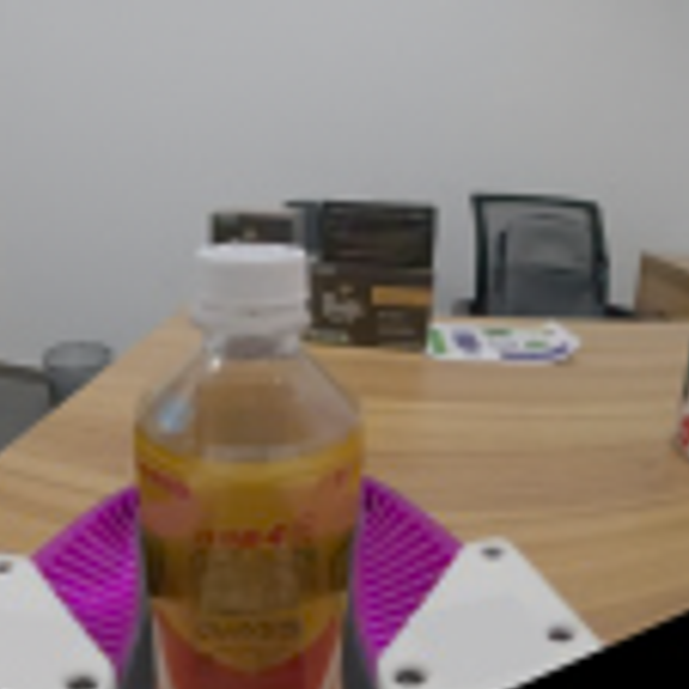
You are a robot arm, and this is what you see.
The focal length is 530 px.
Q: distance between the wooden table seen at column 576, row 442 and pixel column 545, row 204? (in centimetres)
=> About 124 centimetres
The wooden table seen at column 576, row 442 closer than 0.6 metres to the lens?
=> Yes
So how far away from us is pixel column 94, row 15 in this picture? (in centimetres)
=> About 149 centimetres
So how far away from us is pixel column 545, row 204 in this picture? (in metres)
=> About 1.48 metres
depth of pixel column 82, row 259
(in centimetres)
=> About 179 centimetres
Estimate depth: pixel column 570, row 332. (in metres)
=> About 0.71 metres
